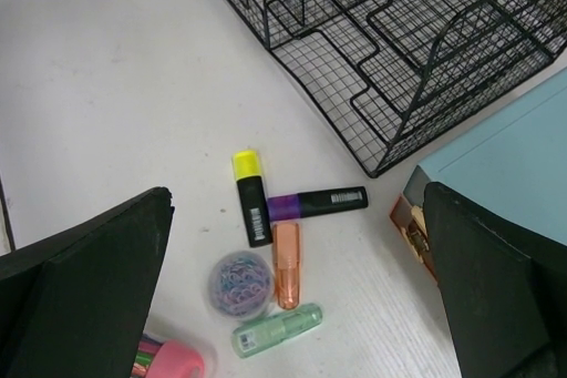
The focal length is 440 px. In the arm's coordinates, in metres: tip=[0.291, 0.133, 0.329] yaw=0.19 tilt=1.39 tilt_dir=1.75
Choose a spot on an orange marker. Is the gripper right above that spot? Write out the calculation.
Orange marker: at (286, 232)
Where the gripper would land: (298, 316)
Gap right in the image ≈ -0.012 m
Gap up in the image ≈ 0.079 m
Image right, in the arm's axes = (cos(yaw), sin(yaw)) = (cos(0.19), sin(0.19)) = (0.982, 0.189)
Image up, in the arm's axes = (-sin(yaw), cos(yaw)) = (-0.189, 0.982)
Move = gap right · image right + gap up · image up = -0.012 · (0.982, 0.189) + 0.079 · (-0.189, 0.982) = (-0.027, 0.075) m
New position = tip + move = (0.291, 0.133) + (-0.027, 0.075) = (0.264, 0.208) m
Distance to move = √((-0.027)² + 0.075²) = 0.080 m
Lined up (within 0.02 m)? 0.080 ≥ 0.02, so no
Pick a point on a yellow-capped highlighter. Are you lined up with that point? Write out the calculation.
Yellow-capped highlighter: at (247, 165)
Where the gripper would land: (298, 316)
Gap right in the image ≈ -0.056 m
Gap up in the image ≈ 0.150 m
Image right, in the arm's axes = (cos(yaw), sin(yaw)) = (cos(0.19), sin(0.19)) = (0.982, 0.189)
Image up, in the arm's axes = (-sin(yaw), cos(yaw)) = (-0.189, 0.982)
Move = gap right · image right + gap up · image up = -0.056 · (0.982, 0.189) + 0.150 · (-0.189, 0.982) = (-0.083, 0.137) m
New position = tip + move = (0.291, 0.133) + (-0.083, 0.137) = (0.208, 0.270) m
Distance to move = √((-0.083)² + 0.137²) = 0.160 m
Lined up (within 0.02 m)? 0.160 ≥ 0.02, so no
